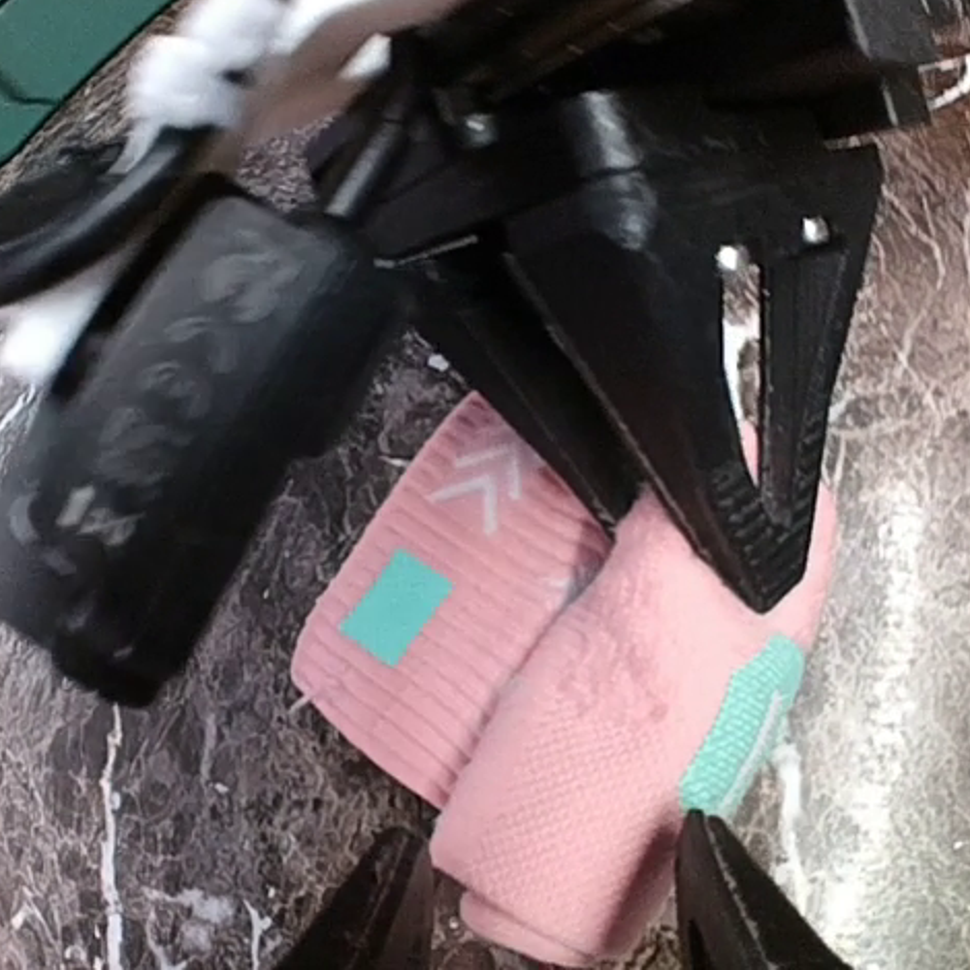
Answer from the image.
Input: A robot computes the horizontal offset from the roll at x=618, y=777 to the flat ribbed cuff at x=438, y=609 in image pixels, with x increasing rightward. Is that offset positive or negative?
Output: Negative
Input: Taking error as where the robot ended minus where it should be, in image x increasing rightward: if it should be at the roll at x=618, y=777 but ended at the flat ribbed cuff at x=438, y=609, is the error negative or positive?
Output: Negative
